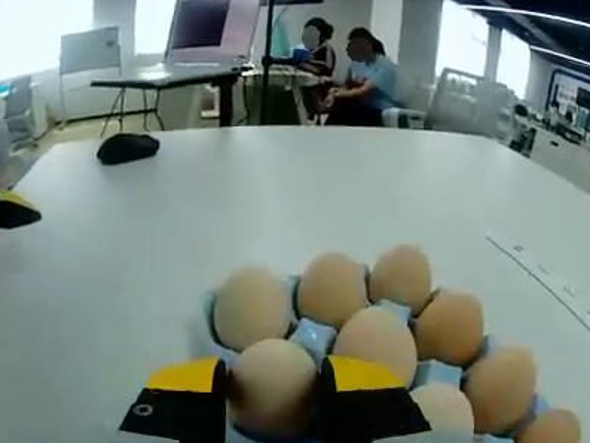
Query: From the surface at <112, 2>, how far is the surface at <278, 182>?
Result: roughly 4.596 m
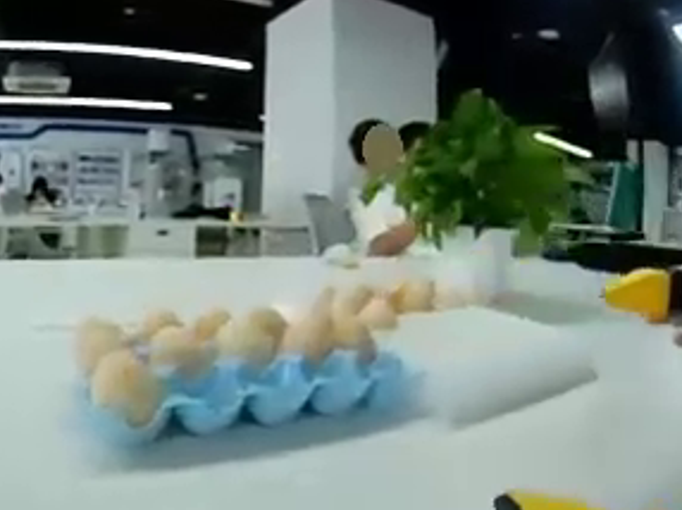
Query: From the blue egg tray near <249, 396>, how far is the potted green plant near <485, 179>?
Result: roughly 0.586 m
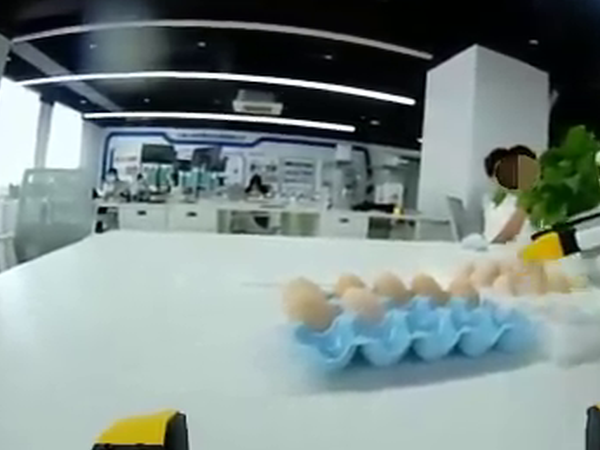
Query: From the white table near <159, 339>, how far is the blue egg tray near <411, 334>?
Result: roughly 0.233 m
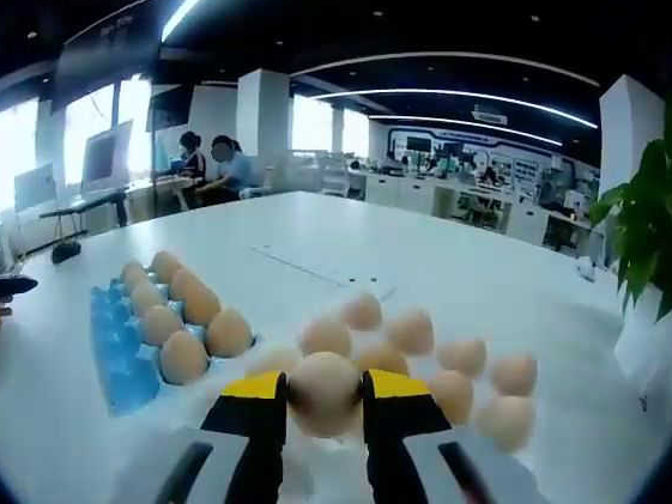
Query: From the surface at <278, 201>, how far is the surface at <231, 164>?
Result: roughly 1.601 m
